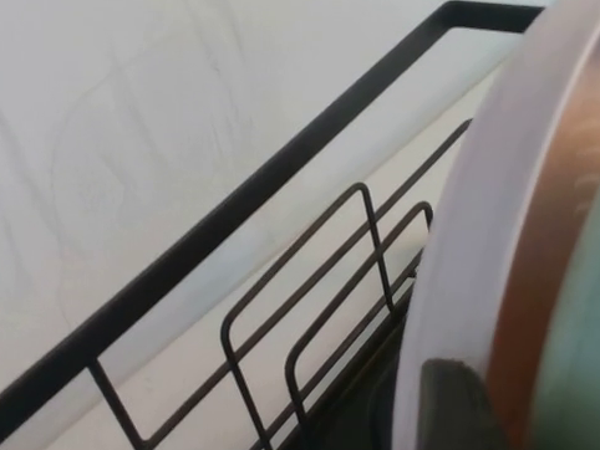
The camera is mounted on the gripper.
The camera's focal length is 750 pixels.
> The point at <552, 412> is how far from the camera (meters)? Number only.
0.096
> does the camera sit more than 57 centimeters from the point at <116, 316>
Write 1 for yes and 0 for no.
0
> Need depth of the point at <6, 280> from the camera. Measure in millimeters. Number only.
336
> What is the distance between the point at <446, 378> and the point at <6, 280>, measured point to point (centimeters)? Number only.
27.6
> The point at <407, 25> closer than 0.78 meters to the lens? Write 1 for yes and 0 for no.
1
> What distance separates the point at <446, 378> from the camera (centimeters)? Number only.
10.3
